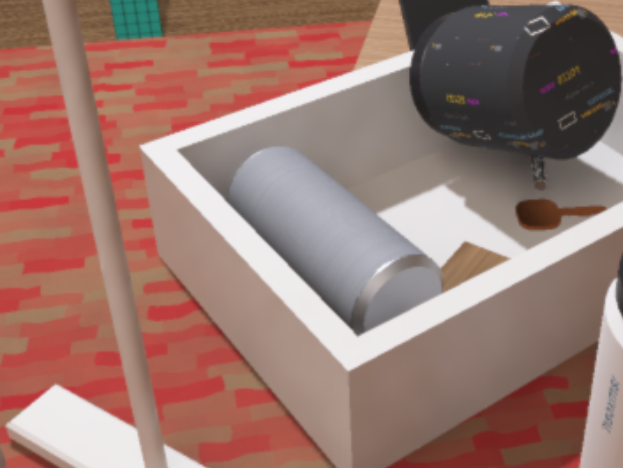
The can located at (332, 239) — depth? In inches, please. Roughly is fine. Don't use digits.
twenty inches
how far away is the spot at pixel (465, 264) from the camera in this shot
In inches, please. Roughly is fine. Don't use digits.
twenty-two inches
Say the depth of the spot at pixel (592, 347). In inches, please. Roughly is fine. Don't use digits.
twenty-one inches
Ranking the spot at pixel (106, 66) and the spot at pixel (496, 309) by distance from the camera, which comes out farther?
the spot at pixel (106, 66)
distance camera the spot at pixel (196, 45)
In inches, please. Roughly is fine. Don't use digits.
thirty-two inches
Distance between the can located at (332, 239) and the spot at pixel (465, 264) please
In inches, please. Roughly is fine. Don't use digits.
three inches
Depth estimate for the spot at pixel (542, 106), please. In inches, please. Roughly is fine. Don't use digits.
twenty-one inches
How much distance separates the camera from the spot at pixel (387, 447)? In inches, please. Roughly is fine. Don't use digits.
nineteen inches
